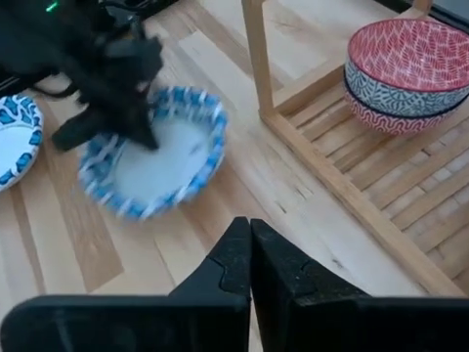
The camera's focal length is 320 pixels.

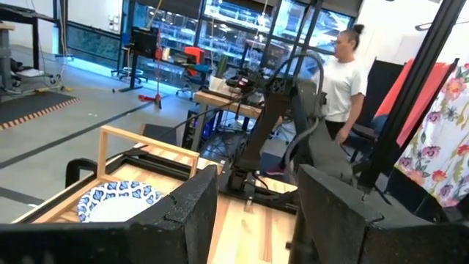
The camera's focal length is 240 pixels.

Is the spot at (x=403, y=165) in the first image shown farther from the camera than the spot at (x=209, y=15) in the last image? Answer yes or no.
no
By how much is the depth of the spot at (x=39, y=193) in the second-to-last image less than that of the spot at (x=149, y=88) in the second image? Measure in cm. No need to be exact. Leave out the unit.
487
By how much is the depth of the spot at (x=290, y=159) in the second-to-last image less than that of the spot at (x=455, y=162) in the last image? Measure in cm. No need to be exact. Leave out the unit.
222
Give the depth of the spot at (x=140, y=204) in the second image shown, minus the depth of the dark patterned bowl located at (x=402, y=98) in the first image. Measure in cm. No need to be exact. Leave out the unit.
29
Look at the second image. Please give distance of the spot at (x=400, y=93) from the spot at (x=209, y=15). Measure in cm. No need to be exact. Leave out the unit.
485
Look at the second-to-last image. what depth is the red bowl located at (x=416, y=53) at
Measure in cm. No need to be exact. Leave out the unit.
32
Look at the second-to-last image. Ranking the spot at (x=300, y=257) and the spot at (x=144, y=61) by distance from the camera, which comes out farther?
spot at (x=144, y=61)
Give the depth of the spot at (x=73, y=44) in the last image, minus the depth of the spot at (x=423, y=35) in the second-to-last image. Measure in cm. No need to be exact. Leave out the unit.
479
